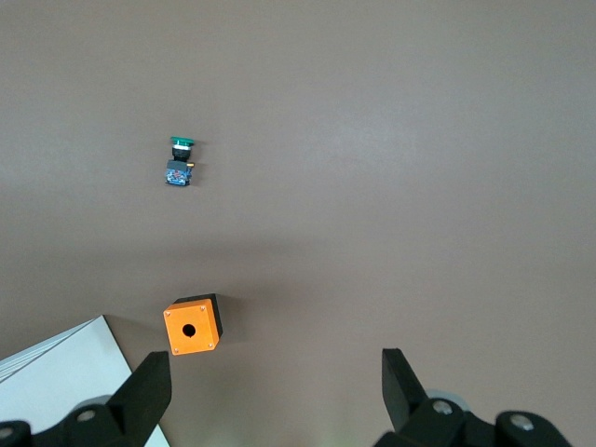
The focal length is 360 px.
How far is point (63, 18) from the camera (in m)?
0.590
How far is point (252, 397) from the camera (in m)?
0.667
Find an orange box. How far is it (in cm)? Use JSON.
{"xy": [193, 321], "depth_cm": 58.5}
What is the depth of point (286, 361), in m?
0.656
